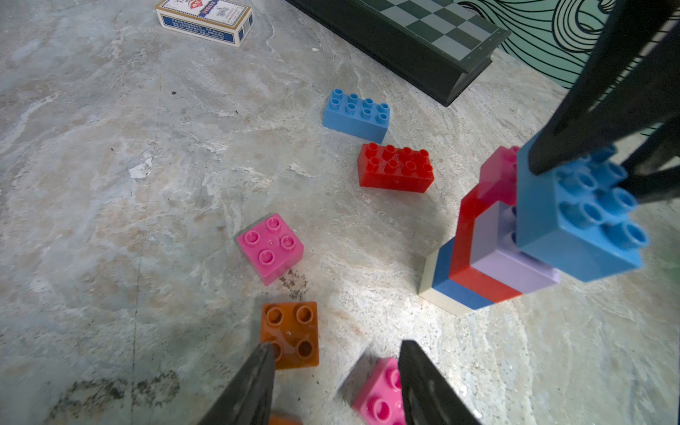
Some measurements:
1. From the camera's view, which of left or right makes the statement 'the lilac square studded plastic brick @ x=497, y=257 lies to the ___ of the small blue square brick @ x=352, y=115' untrue?
left
2. If the aim is to nudge the lilac square studded plastic brick @ x=497, y=257 so it ends up nearer the orange square brick @ x=289, y=323, should the gripper contact the lilac square studded plastic brick @ x=497, y=257 on its right or left side from the camera's perspective?
right
3. If this photo were converted to a disparity image with closer points shown lighter, which would be darker, the orange square brick @ x=289, y=323 or the small blue square brick @ x=352, y=115?
the small blue square brick
